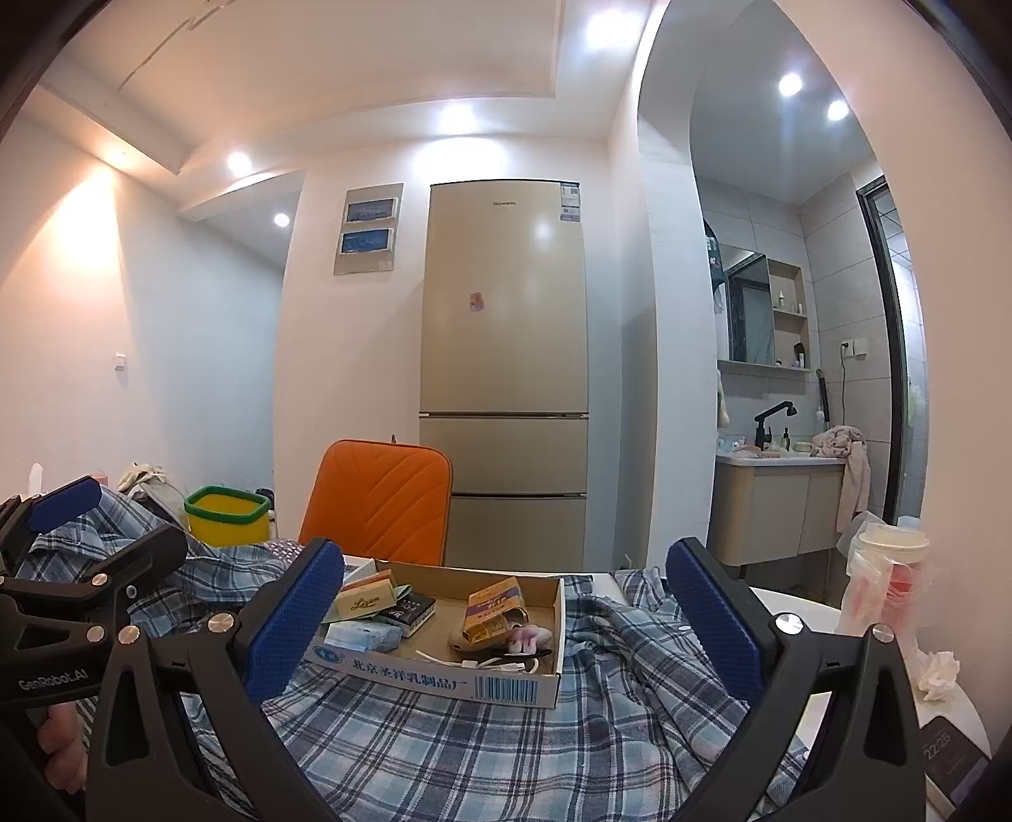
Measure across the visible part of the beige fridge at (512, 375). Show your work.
Real size ≈ 50.4 cm
Opposite edges: (421, 375), (586, 375)
Size in the image = 586 - 421 = 165 px
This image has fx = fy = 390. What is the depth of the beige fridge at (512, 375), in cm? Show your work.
Depth = focal length * real size / size in the image = 390 * 50.4 / 165 = 119.1 cm
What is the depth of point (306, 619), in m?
0.081
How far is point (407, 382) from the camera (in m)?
1.674
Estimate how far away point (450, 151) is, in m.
1.647
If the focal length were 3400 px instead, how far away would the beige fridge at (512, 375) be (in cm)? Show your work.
Depth = focal length * real size / size in the image = 3400 * 50.4 / 165 = 1038.5 cm
